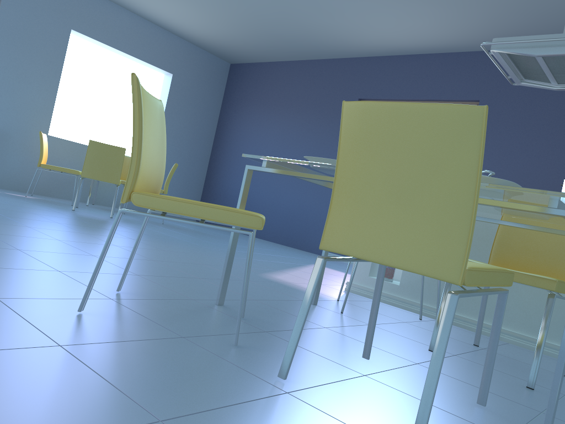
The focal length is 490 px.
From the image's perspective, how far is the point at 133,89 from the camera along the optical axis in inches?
55.0

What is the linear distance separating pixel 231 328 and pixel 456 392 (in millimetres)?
703

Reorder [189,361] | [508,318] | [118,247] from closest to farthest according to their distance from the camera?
[189,361]
[508,318]
[118,247]

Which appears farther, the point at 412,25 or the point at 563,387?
the point at 412,25

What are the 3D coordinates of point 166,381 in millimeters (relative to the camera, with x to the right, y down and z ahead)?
(-245, 357, 1034)

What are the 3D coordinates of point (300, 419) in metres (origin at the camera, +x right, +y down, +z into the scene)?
(0.04, 0.42, 0.99)

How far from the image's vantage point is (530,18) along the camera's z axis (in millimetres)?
4213

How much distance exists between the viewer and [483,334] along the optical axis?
2.59 metres

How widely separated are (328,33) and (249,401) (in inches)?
203

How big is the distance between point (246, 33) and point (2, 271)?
508cm

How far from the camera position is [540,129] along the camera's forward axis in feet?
15.2

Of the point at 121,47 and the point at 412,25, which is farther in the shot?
the point at 121,47

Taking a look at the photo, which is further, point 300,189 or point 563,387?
point 300,189

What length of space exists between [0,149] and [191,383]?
17.4 ft

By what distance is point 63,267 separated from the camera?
196cm

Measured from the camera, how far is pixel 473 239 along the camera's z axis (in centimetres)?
271

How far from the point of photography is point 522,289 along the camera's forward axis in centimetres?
252

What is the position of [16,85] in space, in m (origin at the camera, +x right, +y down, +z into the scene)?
(-2.93, -1.39, 5.38)

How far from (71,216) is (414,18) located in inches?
143

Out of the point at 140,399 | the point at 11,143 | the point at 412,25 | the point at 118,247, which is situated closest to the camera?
the point at 140,399

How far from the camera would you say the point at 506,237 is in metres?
2.15

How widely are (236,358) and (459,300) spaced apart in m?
1.80

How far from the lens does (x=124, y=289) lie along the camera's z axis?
5.93 feet
